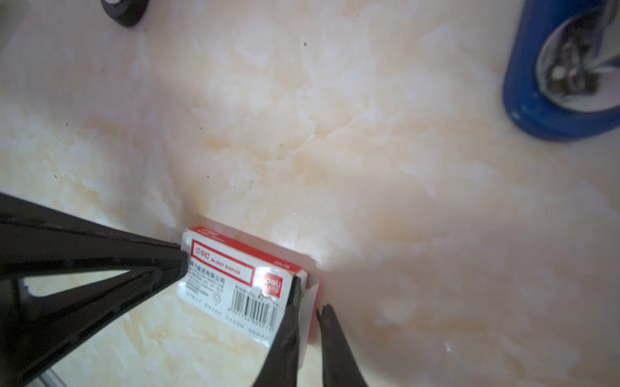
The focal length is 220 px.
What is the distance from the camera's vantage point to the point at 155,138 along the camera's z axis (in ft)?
0.47

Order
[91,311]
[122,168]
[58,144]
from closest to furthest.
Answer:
[91,311], [122,168], [58,144]

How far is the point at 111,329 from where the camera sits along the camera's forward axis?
16.6 centimetres

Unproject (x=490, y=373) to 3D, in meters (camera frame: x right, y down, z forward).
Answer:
(0.073, 0.067, 0.086)

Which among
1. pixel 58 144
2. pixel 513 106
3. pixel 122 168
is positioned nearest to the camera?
pixel 513 106

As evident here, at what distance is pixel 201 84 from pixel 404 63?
109 millimetres

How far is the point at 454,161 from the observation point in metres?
0.09

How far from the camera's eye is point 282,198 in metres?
0.11

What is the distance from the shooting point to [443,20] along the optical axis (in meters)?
0.09

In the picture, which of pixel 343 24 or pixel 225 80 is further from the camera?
pixel 225 80

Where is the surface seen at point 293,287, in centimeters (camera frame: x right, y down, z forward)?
(-0.7, 4.1, 10.2)

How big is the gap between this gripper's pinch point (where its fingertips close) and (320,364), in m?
0.04

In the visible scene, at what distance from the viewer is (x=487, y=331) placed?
0.09m

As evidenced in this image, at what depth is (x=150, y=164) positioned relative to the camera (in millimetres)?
144

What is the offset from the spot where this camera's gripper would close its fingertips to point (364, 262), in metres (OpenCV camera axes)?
(0.027, -0.021, 0.007)

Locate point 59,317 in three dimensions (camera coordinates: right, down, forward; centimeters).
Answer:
(-11.1, 5.2, 9.7)

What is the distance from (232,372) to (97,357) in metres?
0.13

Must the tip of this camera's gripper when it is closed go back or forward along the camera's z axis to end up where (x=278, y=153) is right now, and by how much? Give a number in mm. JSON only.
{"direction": "forward", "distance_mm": 19}

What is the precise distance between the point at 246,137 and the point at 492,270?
125 millimetres

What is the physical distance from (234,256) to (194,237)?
1.09 inches

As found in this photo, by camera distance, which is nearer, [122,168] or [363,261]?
[363,261]

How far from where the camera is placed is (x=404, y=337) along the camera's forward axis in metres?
0.10

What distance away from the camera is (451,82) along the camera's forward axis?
0.285 ft

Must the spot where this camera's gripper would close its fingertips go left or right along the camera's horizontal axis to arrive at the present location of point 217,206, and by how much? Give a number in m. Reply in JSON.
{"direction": "left", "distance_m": 0.052}

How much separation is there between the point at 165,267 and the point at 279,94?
0.338ft

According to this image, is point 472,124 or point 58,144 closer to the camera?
point 472,124

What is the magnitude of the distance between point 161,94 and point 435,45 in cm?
15.4
